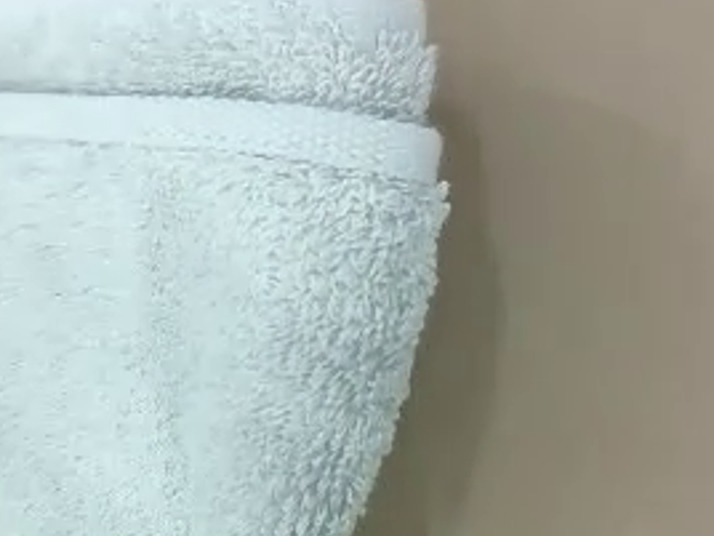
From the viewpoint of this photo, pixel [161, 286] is 13.5cm away.
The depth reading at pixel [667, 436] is 17.1cm.
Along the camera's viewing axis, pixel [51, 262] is 14.0cm out.
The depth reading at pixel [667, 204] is 16.0cm.
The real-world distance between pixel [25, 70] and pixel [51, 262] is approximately 2.9cm.
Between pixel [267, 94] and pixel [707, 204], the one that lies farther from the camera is pixel [707, 204].
